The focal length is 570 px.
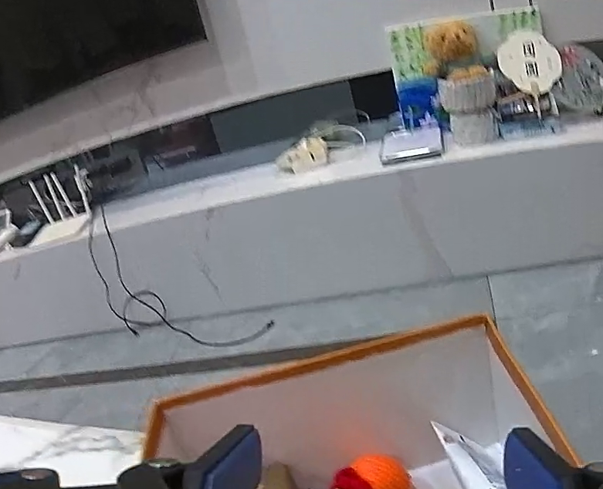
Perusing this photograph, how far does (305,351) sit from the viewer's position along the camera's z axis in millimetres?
1294

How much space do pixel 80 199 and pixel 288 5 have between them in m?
0.847

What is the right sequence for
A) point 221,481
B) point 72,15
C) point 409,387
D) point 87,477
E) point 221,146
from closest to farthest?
point 221,481, point 409,387, point 87,477, point 72,15, point 221,146

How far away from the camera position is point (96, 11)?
1.407 metres

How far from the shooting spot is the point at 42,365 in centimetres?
160.6

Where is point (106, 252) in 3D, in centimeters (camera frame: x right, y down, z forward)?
(-54.3, 1.4, 154.4)

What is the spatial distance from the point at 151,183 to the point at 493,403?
1.504 metres

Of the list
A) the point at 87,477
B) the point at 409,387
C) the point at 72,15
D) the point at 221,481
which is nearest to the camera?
the point at 221,481

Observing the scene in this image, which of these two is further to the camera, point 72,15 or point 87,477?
point 72,15

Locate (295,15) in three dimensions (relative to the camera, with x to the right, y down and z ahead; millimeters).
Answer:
(-31, -596, 1427)

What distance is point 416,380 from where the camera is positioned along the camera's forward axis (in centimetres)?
34.8

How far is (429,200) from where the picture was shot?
131.1cm

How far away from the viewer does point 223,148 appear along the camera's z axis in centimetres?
165.6

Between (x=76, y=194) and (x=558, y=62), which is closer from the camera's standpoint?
(x=558, y=62)

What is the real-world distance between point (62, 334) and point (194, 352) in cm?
56.2

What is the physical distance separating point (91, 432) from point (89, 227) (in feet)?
3.721

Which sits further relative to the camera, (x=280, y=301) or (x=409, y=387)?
(x=280, y=301)

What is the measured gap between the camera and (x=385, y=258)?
55.00 inches

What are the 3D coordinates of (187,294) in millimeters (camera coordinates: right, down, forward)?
(-312, 130, 1551)

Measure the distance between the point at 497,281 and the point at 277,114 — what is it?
29.27 inches

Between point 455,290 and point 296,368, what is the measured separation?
1.066m

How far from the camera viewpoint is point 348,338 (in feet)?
4.247

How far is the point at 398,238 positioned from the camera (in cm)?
136.8
